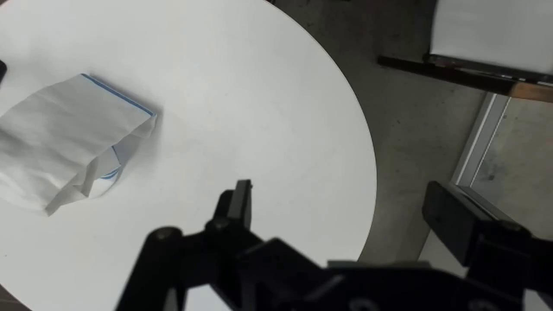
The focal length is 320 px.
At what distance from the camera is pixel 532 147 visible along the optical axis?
130.5 cm

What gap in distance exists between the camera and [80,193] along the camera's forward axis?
0.433 meters

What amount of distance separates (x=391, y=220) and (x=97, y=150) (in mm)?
1326

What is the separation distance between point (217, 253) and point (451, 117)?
1425 mm

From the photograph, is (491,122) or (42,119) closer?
(42,119)

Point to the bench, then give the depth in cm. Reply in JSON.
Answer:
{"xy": [259, 108], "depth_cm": 58.9}

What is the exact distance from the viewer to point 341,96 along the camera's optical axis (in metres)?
0.582

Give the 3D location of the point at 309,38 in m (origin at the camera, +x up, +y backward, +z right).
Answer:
(0.205, -0.548, 0.055)

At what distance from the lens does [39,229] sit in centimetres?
67.9

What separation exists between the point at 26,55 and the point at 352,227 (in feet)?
2.283

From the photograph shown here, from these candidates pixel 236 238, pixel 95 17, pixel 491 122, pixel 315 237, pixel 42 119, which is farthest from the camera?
pixel 491 122

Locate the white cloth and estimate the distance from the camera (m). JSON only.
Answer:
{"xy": [64, 125], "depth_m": 0.448}

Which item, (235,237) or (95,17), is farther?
(95,17)

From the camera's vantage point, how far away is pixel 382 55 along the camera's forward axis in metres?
1.236

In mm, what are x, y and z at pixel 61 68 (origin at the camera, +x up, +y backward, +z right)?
(159, -575, -391)

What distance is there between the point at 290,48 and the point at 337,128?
0.171 meters

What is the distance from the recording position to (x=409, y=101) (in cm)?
129.1

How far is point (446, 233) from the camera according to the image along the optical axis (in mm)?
142

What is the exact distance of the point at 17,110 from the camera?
0.448 m
